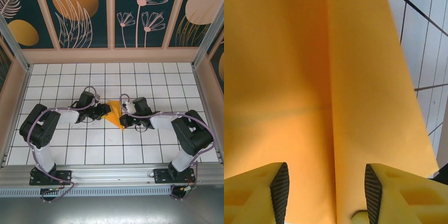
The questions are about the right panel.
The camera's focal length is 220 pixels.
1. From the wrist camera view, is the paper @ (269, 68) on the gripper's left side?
yes
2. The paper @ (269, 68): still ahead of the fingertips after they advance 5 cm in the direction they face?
no
